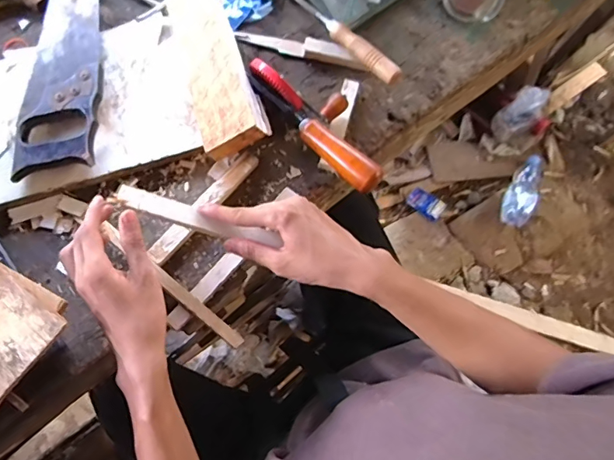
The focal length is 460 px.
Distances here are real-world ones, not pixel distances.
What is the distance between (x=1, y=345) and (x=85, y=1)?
449 mm

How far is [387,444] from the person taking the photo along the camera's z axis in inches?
14.11

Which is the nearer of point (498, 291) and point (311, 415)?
point (311, 415)

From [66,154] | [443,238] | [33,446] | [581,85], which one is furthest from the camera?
[581,85]

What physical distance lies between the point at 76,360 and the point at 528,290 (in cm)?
127.8

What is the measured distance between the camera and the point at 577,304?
1.360 m

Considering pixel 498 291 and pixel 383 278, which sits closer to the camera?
pixel 383 278

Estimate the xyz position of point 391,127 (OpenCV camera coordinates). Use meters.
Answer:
(0.105, -0.131, 0.609)

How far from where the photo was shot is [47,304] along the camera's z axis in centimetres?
38.0

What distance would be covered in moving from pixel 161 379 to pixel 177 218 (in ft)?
0.502

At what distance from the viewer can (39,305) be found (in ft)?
1.230

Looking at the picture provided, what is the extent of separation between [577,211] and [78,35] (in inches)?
57.88

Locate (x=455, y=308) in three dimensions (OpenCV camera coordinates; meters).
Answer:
(0.137, 0.075, 0.448)

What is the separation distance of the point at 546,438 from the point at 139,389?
0.985ft

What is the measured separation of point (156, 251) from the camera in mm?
495

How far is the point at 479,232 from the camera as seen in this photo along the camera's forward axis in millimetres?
1404

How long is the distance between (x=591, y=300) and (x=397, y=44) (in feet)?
3.553

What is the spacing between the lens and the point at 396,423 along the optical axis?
0.378 meters

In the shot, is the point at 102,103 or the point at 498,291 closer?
the point at 102,103

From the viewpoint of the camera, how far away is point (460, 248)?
53.91 inches

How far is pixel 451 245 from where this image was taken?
1354mm

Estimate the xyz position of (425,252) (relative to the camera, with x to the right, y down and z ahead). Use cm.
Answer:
(32.0, 6.3, 131.0)

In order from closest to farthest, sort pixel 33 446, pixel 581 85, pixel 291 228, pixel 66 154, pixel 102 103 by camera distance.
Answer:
pixel 291 228 < pixel 66 154 < pixel 102 103 < pixel 33 446 < pixel 581 85
